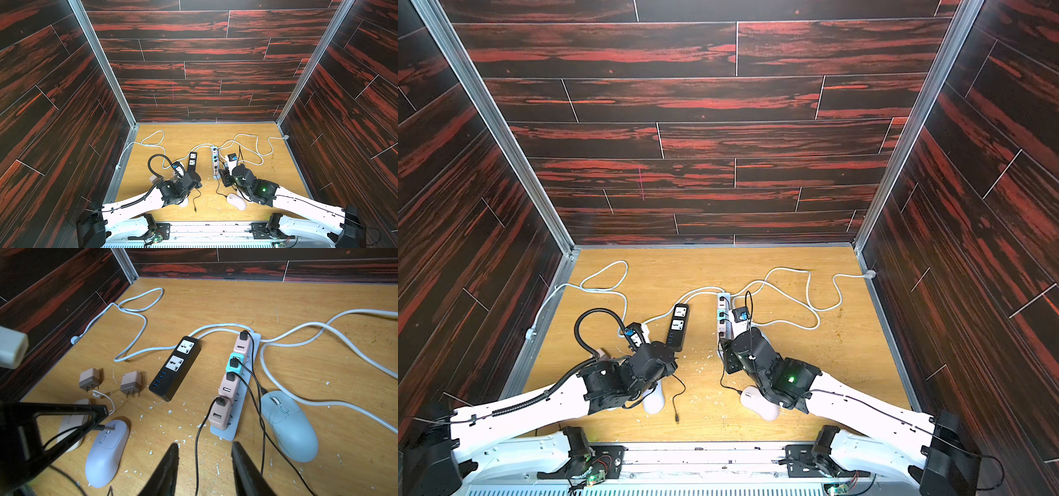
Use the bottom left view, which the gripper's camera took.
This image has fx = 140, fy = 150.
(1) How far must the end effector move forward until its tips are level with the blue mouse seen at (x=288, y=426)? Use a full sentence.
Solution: In the gripper's forward direction, the gap from the tips to the blue mouse seen at (x=288, y=426) measures 9.7 cm.
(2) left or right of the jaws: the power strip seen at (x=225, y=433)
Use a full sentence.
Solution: In the photo, the power strip seen at (x=225, y=433) is found to the right of the gripper.
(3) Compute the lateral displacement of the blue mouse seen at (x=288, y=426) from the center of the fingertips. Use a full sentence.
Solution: The arm's lateral step to align the jaws with the blue mouse seen at (x=288, y=426) is 13.0 cm to the right.
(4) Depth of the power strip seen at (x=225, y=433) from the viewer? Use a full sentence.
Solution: The power strip seen at (x=225, y=433) sits 23.5 cm from the camera.
